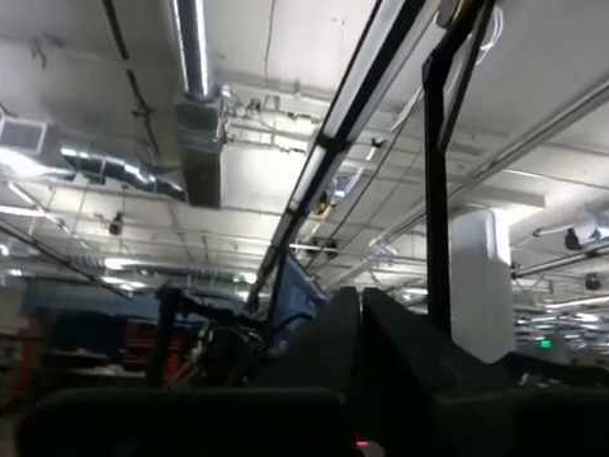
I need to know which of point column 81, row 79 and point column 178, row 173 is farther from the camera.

Point column 178, row 173

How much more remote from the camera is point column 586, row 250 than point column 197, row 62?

196 cm

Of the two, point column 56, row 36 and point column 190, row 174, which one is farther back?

Point column 190, row 174

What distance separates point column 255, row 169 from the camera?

390 cm

